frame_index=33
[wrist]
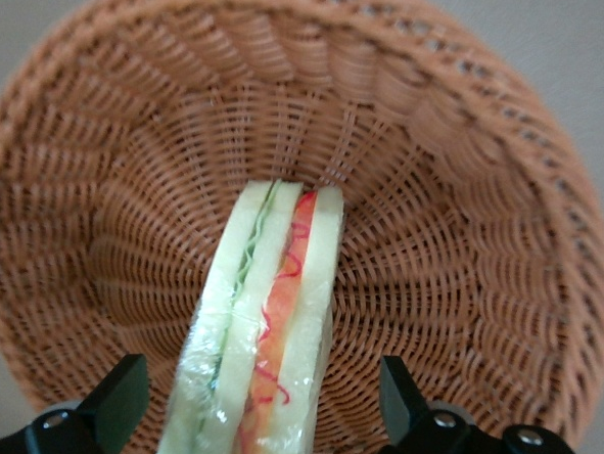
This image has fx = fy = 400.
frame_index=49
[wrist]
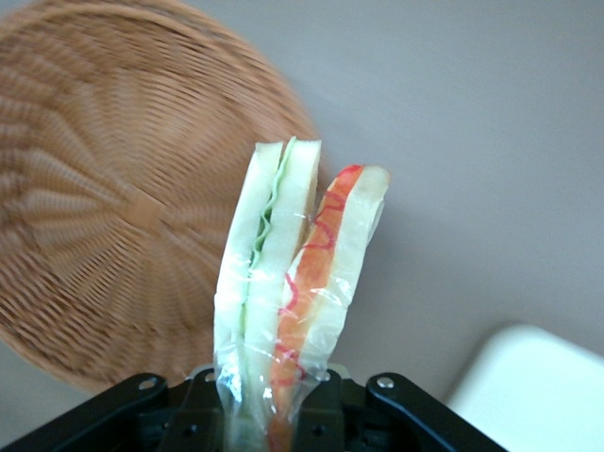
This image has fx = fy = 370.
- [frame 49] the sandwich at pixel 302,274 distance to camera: 4 in
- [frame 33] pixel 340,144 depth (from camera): 7 in
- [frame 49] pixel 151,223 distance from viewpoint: 12 in
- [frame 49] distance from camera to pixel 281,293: 4 in
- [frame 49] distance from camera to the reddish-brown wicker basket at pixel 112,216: 12 in
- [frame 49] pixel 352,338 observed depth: 13 in
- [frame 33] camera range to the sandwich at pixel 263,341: 6 in
